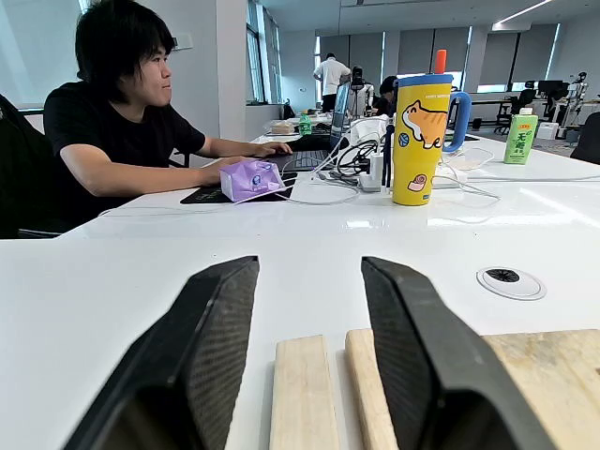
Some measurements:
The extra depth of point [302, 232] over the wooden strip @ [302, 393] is 0.267 m.
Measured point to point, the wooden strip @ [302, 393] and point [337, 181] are 0.612 m apart.
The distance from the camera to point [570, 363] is 0.169 m.
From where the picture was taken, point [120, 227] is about 0.492 m away.
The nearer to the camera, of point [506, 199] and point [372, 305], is point [372, 305].
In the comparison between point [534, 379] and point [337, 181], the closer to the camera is point [534, 379].
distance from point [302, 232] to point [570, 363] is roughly 0.323 m
